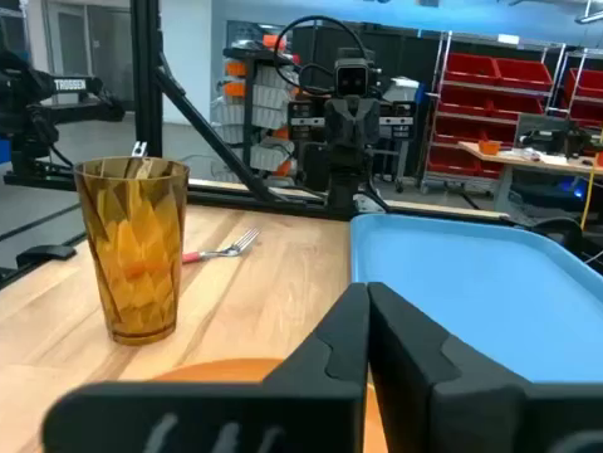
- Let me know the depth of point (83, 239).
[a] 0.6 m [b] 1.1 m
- [a]
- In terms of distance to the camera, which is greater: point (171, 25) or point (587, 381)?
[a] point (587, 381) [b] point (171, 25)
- [b]
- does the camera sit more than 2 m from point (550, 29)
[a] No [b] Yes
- [b]
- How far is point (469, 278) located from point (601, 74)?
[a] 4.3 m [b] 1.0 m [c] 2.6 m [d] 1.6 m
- [a]
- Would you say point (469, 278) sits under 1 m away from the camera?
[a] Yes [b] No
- [a]
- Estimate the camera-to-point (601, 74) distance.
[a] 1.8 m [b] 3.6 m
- [b]
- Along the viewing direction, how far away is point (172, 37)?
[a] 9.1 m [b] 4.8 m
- [b]
